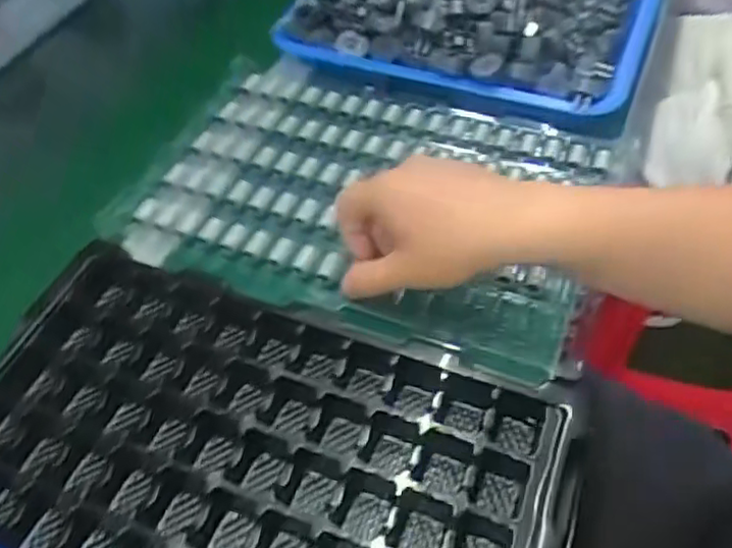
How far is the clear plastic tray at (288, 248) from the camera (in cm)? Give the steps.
Opposite edges: (97, 219), (579, 365)
True size ≈ 39.2 cm
Apparent size = √((579 − 97)² + (365 − 219)²) = 504 px
Focal length ≈ 670 px
Depth = focal length × true size / apparent size = 670 × 39.2 / 504 = 52.1 cm
